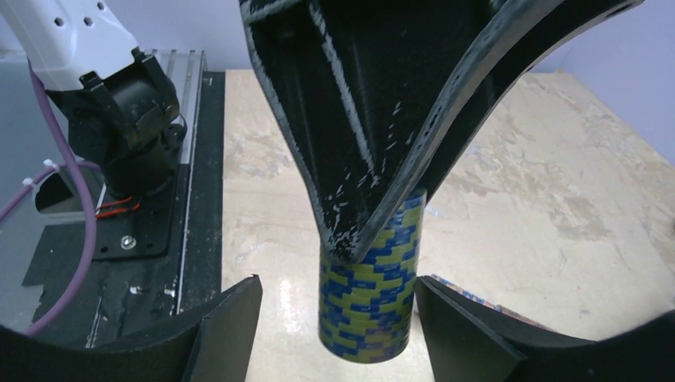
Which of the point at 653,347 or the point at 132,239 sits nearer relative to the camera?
the point at 653,347

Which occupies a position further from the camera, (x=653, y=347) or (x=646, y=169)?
(x=646, y=169)

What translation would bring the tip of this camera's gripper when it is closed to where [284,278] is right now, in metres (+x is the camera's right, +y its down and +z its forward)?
(-0.057, 0.048, 0.202)

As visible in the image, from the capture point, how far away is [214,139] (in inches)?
18.30

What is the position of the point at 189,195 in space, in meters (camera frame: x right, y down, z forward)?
(-0.179, 0.000, 0.399)

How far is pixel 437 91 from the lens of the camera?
84mm

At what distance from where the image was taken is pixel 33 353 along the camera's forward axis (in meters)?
0.040

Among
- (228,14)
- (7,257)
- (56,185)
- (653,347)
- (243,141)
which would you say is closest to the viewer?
(653,347)

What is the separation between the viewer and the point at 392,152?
93 millimetres

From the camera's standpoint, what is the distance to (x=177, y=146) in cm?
43.2

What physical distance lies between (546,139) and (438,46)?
576mm

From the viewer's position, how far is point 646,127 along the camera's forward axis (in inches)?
23.55

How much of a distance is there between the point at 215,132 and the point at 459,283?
1.204ft

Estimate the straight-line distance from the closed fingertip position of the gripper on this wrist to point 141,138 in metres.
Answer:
0.250

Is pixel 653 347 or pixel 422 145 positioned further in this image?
pixel 422 145

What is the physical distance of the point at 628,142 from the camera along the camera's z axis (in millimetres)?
587

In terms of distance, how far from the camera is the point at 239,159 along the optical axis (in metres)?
0.445

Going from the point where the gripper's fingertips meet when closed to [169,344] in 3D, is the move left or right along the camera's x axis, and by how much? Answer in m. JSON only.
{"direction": "left", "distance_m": 0.032}

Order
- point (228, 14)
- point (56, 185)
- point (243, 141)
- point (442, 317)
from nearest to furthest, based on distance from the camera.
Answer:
1. point (442, 317)
2. point (56, 185)
3. point (243, 141)
4. point (228, 14)

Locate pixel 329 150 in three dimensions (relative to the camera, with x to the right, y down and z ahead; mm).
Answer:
(-4, -13, 101)

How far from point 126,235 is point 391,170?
34.3 cm

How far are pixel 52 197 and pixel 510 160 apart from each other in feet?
1.908

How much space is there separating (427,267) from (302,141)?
310 mm

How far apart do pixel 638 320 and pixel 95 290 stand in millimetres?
547

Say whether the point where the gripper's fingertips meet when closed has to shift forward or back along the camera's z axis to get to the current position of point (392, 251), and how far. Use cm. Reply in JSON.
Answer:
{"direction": "back", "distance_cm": 3.1}

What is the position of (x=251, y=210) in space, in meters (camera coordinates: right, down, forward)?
(-0.106, 0.017, 0.396)

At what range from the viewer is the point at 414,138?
89 millimetres
